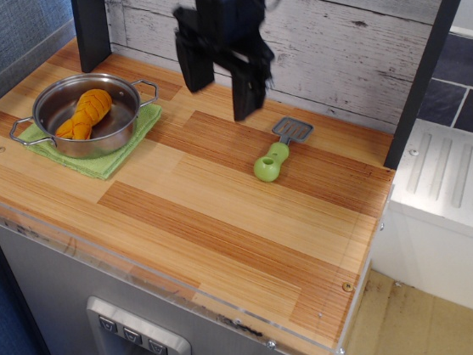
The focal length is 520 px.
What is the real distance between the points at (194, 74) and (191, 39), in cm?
3.1
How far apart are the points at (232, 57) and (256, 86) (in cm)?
3.2
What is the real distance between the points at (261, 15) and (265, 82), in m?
0.056
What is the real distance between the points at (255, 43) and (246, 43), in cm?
0.6
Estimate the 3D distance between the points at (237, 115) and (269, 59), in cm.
6.4
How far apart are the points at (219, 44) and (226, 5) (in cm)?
3.1
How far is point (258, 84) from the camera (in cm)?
38.2
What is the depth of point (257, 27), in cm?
38.9
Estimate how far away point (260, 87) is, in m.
0.382
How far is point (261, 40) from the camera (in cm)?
37.7
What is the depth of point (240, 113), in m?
0.405
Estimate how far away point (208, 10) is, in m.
0.367
